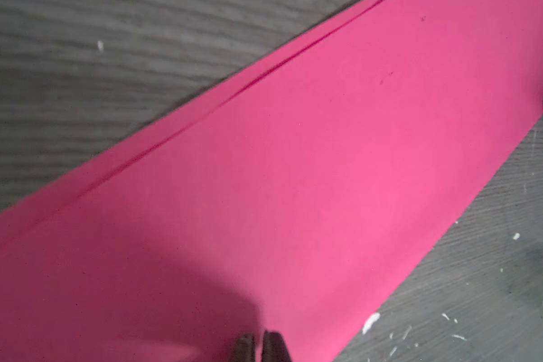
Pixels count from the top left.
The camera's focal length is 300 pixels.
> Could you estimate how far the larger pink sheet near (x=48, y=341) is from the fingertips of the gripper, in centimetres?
Looks like 5.6 centimetres.
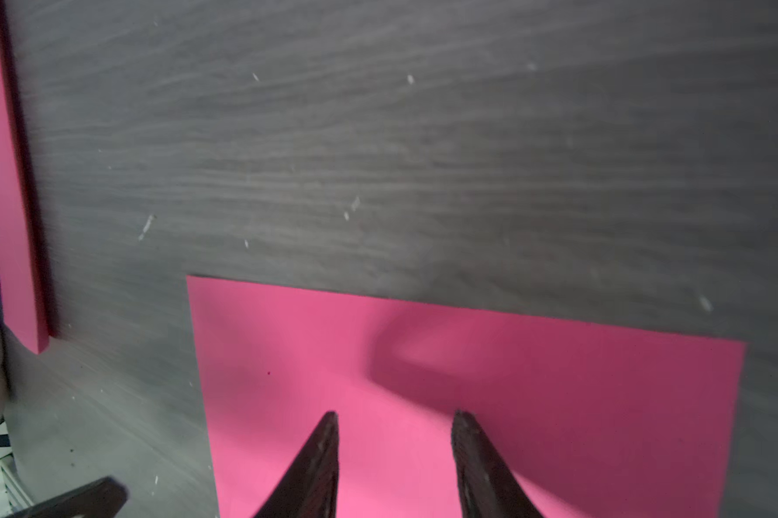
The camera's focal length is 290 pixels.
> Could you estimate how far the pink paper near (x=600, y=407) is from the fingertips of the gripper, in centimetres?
Looks like 5.6 centimetres.
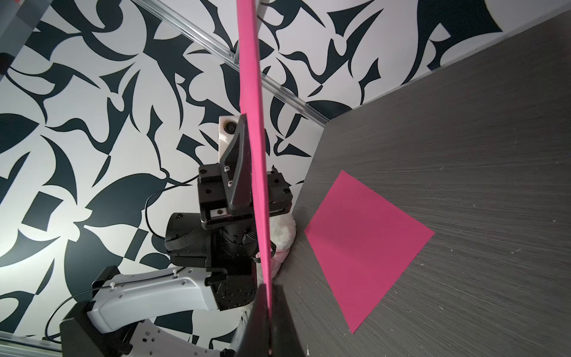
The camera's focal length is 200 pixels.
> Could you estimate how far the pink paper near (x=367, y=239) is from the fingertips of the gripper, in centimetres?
Looks like 35.9 centimetres.
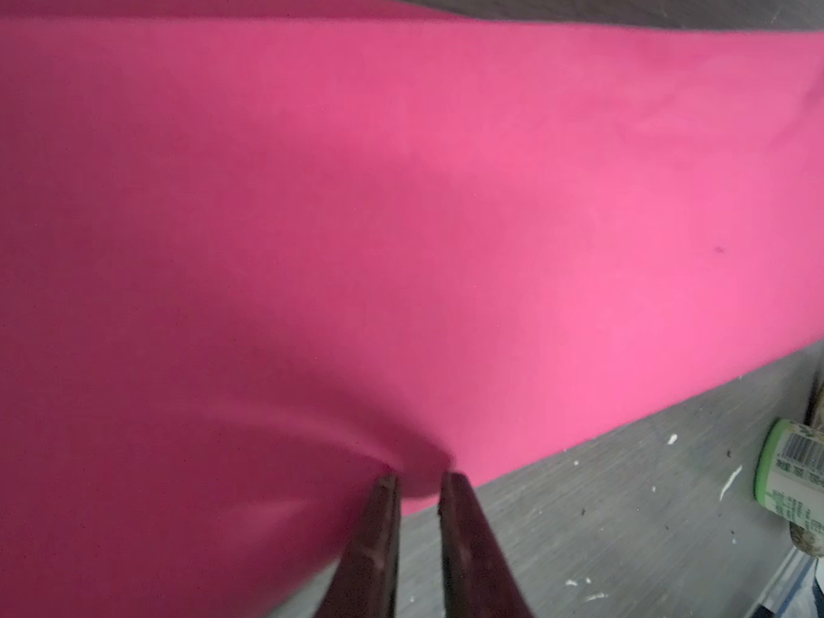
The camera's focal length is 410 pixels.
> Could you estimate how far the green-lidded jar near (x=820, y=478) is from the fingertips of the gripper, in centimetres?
Looks like 32.7 centimetres.
